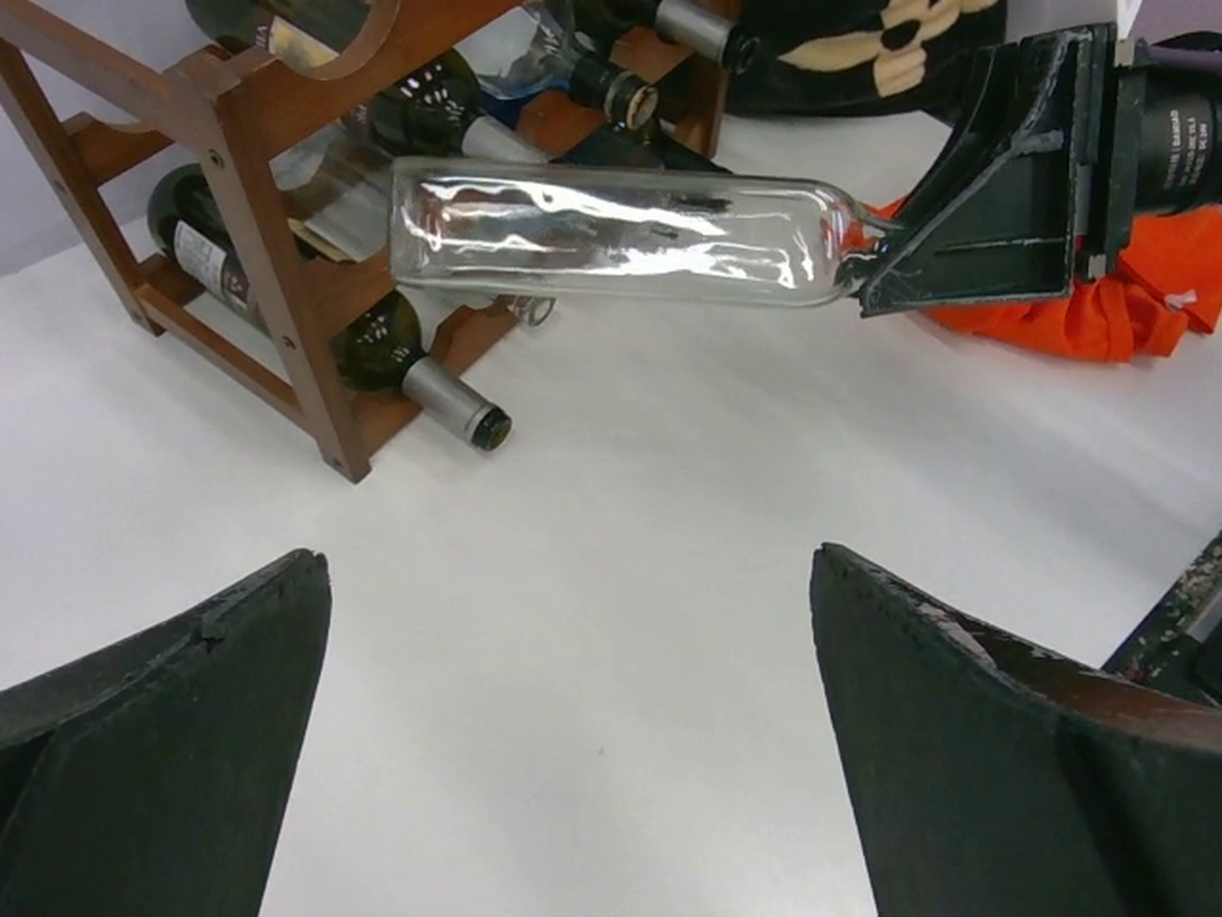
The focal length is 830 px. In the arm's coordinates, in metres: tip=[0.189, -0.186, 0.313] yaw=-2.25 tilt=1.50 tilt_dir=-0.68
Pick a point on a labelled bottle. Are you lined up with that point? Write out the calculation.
Labelled bottle: pixel (506, 228)
Where the gripper would land, going straight down: (570, 868)
Error right in the picture ≈ -0.026 m
Error up in the picture ≈ 0.212 m
Picture right, in the arm's axes = (cos(yaw), sin(yaw)) = (cos(-2.25), sin(-2.25)) = (-0.628, -0.778)
Picture up, in the arm's axes = (-sin(yaw), cos(yaw)) = (0.778, -0.628)
Move = error right × picture right + error up × picture up = -0.026 × (-0.628, -0.778) + 0.212 × (0.778, -0.628) = (0.181, -0.113) m
New position = tip + move = (0.189, -0.186) + (0.181, -0.113) = (0.370, -0.299) m
Distance to move = √(0.181² + (-0.113)²) = 0.213 m
Lined up (within 0.02 m)? 0.213 ≥ 0.02, so no
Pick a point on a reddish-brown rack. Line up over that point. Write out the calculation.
Reddish-brown rack: pixel (230, 106)
Where the gripper would land, going straight down: (570, 868)
Error right in the picture ≈ -0.129 m
Error up in the picture ≈ 0.221 m
Picture right, in the arm's axes = (cos(yaw), sin(yaw)) = (cos(-2.25), sin(-2.25)) = (-0.628, -0.778)
Picture up, in the arm's axes = (-sin(yaw), cos(yaw)) = (0.778, -0.628)
Move = error right × picture right + error up × picture up = -0.129 × (-0.628, -0.778) + 0.221 × (0.778, -0.628) = (0.253, -0.038) m
New position = tip + move = (0.189, -0.186) + (0.253, -0.038) = (0.442, -0.224) m
Distance to move = √(0.253² + (-0.038)²) = 0.256 m
Lined up already (within 0.02 m)? 0.256 ≥ 0.02, so no
